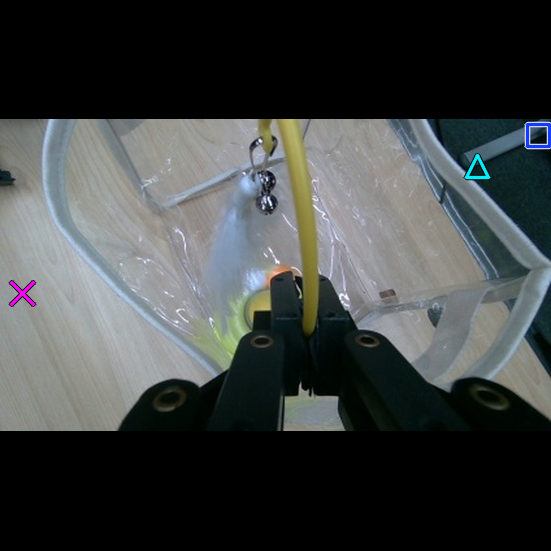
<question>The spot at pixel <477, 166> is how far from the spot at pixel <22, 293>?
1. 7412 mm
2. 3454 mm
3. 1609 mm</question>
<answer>3. 1609 mm</answer>
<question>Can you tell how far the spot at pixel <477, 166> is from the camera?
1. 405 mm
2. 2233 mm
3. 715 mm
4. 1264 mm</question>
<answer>4. 1264 mm</answer>
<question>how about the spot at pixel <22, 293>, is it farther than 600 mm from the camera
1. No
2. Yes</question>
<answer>1. No</answer>
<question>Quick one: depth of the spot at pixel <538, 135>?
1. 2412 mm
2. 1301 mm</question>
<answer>2. 1301 mm</answer>
